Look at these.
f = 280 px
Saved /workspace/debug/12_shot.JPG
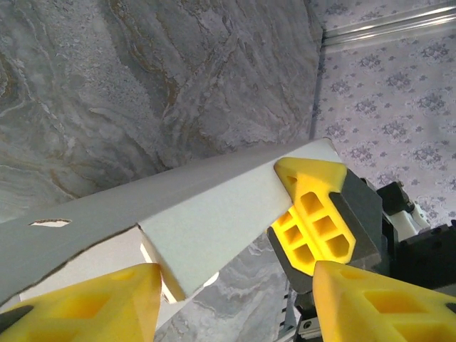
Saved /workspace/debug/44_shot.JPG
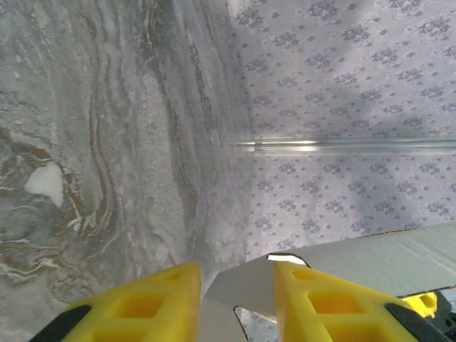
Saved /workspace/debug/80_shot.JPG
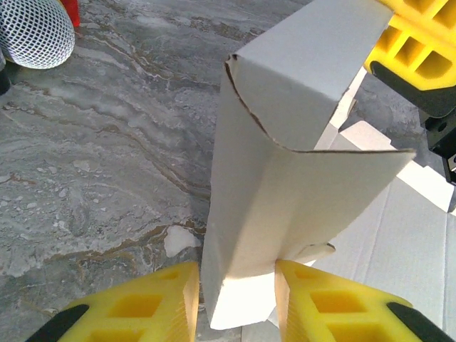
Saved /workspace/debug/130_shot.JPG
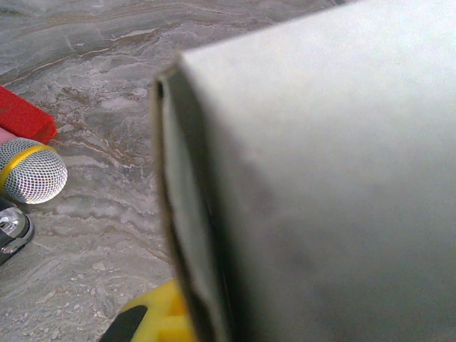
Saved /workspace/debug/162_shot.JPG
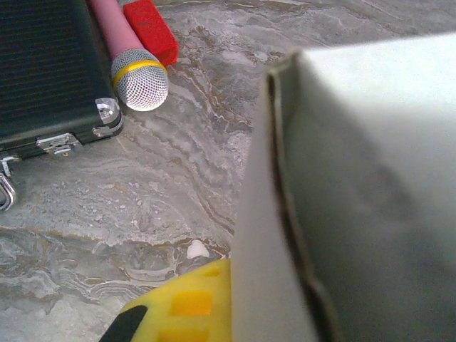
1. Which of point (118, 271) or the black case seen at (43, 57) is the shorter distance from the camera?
The black case seen at (43, 57), by the look of it.
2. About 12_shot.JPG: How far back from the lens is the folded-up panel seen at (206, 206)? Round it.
Maybe 11 cm.
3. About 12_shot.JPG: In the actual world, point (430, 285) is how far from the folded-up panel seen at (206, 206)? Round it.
Approximately 10 cm.
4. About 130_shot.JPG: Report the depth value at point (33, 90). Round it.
The camera is 29 cm from point (33, 90).
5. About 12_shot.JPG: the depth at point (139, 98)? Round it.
Point (139, 98) sits about 28 cm away.
